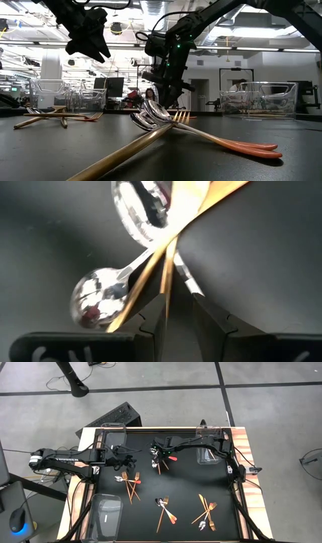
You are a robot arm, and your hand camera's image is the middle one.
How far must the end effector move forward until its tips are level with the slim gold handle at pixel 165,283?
Moving straight along its axis, the tool tip reaches the level of the slim gold handle at pixel 165,283 after 0.023 meters.
